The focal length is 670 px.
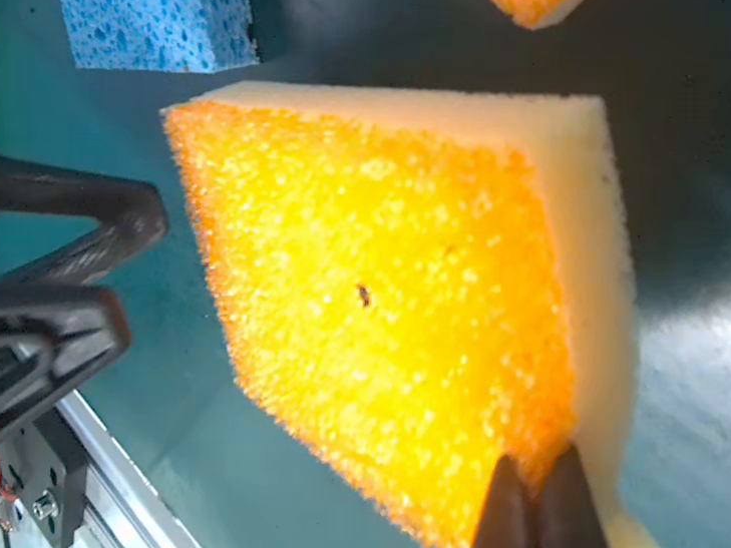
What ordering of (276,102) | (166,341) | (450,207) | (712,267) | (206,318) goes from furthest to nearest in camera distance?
(166,341) → (206,318) → (276,102) → (712,267) → (450,207)

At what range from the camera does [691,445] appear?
0.465 feet

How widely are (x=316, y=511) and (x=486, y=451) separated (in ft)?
0.51

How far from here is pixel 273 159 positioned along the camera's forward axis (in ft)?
0.47

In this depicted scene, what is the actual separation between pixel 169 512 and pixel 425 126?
0.27 meters

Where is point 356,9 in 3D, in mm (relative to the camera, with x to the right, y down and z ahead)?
(-2, -61, 164)

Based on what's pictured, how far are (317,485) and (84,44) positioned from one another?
15.3 centimetres

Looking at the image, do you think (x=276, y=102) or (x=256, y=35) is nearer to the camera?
(x=276, y=102)

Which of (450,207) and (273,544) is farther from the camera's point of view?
(273,544)

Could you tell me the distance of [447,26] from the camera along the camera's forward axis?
0.483 ft

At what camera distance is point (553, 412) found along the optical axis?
0.321 feet

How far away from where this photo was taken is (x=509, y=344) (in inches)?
3.99

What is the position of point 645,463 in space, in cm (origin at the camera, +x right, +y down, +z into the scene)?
(6.3, 3.9, 15.2)

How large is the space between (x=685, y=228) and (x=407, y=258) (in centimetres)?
5.6

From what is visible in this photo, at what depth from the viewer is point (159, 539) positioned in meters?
0.35

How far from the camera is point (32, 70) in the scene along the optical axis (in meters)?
0.30

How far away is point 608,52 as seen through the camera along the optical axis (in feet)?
0.40

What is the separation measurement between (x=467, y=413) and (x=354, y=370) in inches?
1.21

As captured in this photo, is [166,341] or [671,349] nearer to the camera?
[671,349]

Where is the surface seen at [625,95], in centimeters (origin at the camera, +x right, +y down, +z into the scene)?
(5.1, -3.2, 12.3)

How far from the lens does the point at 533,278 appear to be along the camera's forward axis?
0.309 feet

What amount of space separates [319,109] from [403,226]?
1.19 inches

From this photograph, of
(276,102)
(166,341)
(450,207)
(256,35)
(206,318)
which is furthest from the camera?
(166,341)
